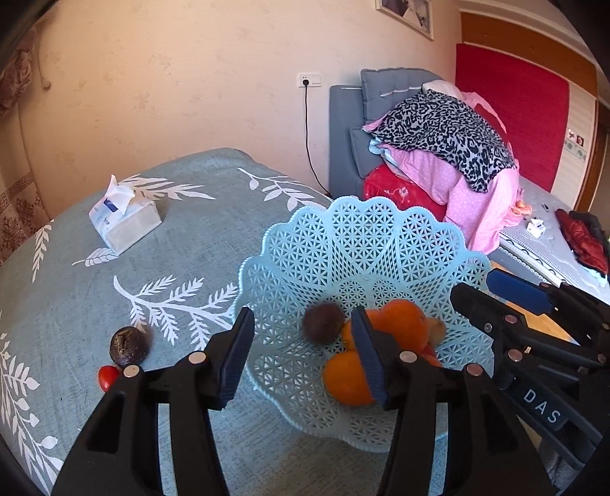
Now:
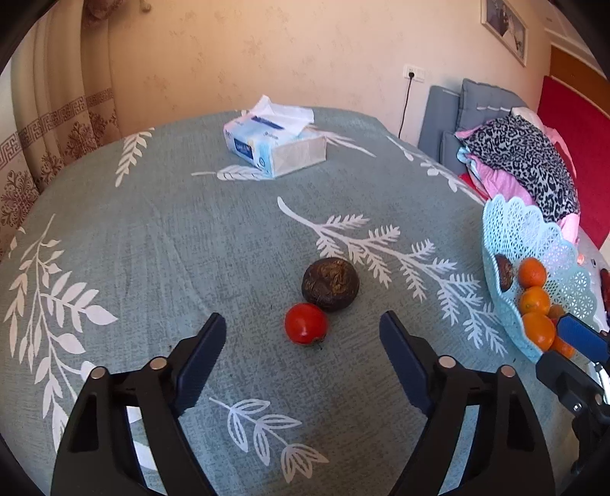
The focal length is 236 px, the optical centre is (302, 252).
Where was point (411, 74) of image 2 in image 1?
[305, 82]
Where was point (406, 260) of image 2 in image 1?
[197, 313]
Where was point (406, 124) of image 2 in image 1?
[311, 132]
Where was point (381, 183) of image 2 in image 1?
[204, 231]
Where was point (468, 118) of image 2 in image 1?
[375, 108]
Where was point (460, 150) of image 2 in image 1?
[371, 142]
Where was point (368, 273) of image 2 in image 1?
[160, 334]
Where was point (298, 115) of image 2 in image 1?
[126, 192]
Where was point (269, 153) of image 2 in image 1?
[105, 238]
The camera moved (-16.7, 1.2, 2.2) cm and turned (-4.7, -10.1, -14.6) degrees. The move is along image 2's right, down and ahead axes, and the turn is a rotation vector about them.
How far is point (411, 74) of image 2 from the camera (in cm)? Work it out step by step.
Match in image 1: (305, 82)
Lens distortion: too large to triangulate
Depth by eye ≈ 96.8 cm
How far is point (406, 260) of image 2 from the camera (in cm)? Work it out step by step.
Match in image 1: (197, 313)
Lens distortion: too large to triangulate
Depth by eye ≈ 20.1 cm
